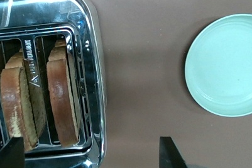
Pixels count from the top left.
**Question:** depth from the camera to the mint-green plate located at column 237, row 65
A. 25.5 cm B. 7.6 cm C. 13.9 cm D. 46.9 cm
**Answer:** D

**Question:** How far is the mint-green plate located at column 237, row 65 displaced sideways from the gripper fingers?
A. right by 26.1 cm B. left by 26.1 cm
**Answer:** A

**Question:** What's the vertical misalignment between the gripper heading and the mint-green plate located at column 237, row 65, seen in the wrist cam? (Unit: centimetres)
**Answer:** up by 0.9 cm

